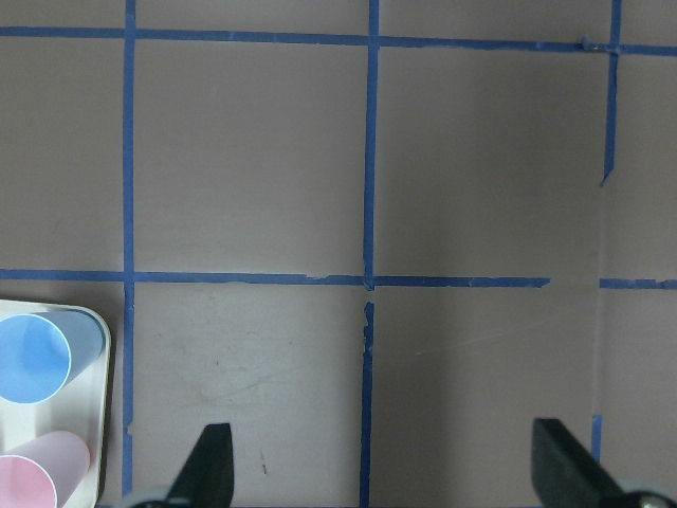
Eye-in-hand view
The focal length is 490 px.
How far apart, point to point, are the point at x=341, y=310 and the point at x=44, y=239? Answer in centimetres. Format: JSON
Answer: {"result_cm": 30.2}
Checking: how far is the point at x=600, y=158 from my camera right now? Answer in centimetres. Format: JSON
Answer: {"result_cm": 49.9}
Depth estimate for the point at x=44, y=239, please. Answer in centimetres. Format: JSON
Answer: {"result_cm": 48.4}
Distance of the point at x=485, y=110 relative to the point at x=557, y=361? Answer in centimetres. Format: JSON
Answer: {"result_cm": 26.8}
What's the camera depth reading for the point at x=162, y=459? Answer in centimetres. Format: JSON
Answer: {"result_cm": 49.7}
